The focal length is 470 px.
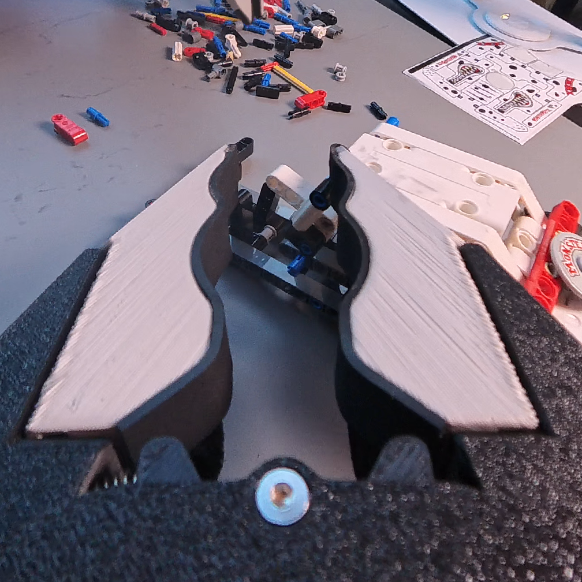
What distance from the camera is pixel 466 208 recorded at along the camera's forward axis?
0.143 m

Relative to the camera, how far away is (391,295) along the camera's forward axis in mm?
85

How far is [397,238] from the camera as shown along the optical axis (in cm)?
9.7

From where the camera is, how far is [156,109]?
27.4 cm

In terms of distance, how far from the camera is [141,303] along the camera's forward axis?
0.272ft

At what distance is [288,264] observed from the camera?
19.6 cm

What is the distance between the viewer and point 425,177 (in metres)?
0.146

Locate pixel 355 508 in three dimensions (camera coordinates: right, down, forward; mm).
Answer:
(7, 22, 57)

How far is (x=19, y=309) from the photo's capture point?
19.4cm

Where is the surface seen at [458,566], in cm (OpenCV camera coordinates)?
(1.7, 2.6, 5.4)

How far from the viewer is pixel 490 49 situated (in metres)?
0.374
